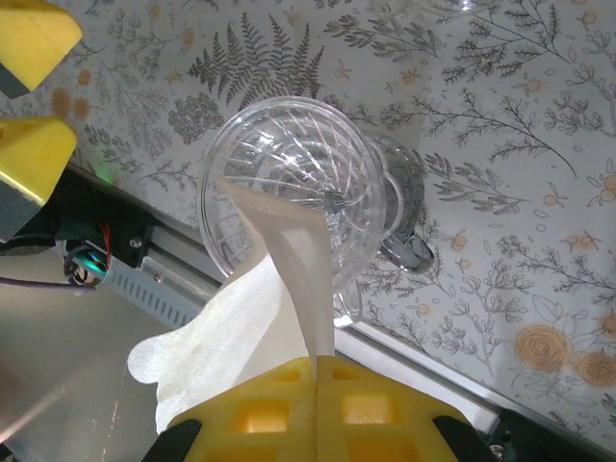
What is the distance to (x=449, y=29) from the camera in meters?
0.31

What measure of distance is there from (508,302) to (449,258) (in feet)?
0.19

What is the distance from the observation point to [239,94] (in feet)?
1.27

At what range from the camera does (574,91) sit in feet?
0.91

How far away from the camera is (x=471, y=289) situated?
1.053 feet

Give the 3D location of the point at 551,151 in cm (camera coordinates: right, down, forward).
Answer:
(18.6, -6.1, 28.8)

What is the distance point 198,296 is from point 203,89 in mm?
231

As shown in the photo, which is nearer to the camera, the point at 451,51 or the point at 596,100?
the point at 596,100

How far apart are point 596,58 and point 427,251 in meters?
0.19

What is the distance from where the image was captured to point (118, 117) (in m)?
0.46

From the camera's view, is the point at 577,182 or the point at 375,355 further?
the point at 375,355

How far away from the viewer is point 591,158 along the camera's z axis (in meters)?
0.28

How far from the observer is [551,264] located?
0.970 feet

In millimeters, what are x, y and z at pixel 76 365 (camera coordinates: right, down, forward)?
(-338, 194, 537)

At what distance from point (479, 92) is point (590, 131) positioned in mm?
85

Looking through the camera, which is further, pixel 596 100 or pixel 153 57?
pixel 153 57

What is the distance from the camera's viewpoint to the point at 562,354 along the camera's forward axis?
0.982ft
